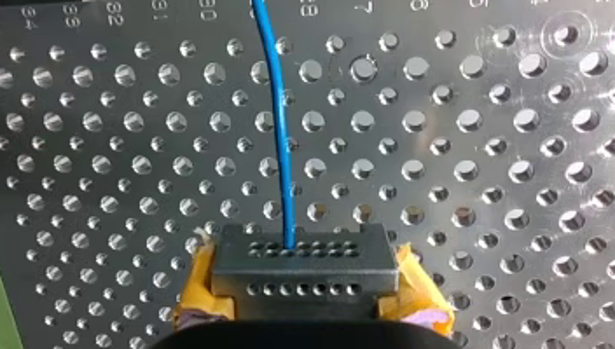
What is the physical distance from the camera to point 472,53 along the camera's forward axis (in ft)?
0.636

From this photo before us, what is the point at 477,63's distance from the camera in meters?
0.195

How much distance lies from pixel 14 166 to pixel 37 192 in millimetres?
16

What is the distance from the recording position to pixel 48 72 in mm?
229

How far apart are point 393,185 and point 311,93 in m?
0.051

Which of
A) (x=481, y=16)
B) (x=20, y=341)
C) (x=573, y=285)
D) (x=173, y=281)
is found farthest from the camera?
(x=20, y=341)

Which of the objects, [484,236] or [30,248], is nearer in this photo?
[484,236]

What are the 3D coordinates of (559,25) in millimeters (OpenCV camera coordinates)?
(87, -51, 185)

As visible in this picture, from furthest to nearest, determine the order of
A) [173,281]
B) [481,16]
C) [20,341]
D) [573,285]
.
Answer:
[20,341]
[173,281]
[573,285]
[481,16]

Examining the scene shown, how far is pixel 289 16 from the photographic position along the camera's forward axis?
0.661 feet

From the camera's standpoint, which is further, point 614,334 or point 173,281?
point 173,281

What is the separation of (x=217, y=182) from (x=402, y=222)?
82 millimetres

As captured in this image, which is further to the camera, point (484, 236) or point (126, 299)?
point (126, 299)

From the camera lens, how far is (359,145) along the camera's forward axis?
0.214 m

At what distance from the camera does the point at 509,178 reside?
0.207 meters

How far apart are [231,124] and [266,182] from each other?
0.029 m

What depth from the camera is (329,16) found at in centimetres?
19.9

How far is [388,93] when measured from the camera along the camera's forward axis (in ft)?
0.677

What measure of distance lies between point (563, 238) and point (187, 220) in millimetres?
160

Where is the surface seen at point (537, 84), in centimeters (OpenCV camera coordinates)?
(8.2, -3.2, 19.3)

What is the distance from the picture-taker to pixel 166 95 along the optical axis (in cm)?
22.2

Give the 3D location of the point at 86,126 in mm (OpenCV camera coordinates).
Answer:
(-99, -22, 235)

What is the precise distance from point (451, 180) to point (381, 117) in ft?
0.124
